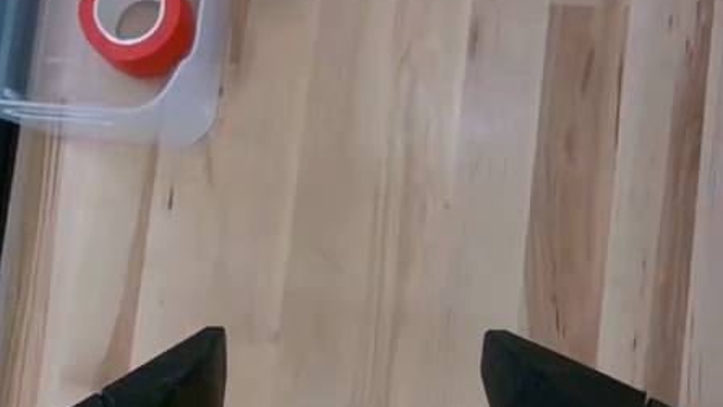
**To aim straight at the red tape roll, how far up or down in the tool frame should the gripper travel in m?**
up 0.070 m

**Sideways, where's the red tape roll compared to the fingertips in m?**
left 0.108 m

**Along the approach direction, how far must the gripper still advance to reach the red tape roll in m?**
0.230 m

